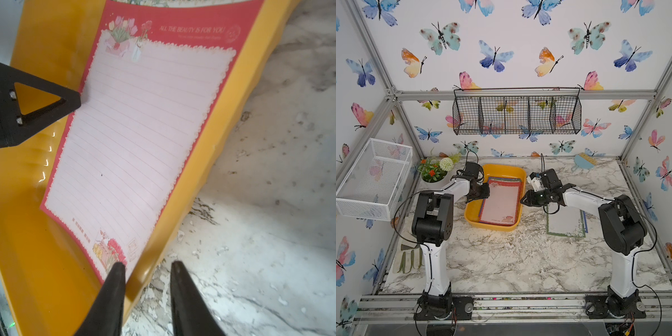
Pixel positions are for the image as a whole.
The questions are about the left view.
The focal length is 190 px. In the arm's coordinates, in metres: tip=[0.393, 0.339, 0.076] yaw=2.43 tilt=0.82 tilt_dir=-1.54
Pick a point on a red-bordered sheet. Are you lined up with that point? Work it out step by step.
Red-bordered sheet: at (135, 131)
Where the gripper would land if it went straight down: (144, 274)
Gap right in the picture ≈ -0.042 m
Gap up in the picture ≈ 0.087 m
Picture right, in the arm's axes = (cos(yaw), sin(yaw)) = (cos(2.43), sin(2.43)) = (-0.757, 0.653)
Picture up, in the arm's axes = (-sin(yaw), cos(yaw)) = (-0.653, -0.757)
Move = gap right * picture right + gap up * picture up = -0.042 * (-0.757, 0.653) + 0.087 * (-0.653, -0.757) = (-0.025, -0.093) m
Goal = tip + move = (0.393, 0.339) + (-0.025, -0.093) = (0.368, 0.246) m
Distance to move = sqrt((-0.025)^2 + (-0.093)^2) = 0.096 m
Lined up (within 0.02 m)? 0.096 >= 0.02, so no
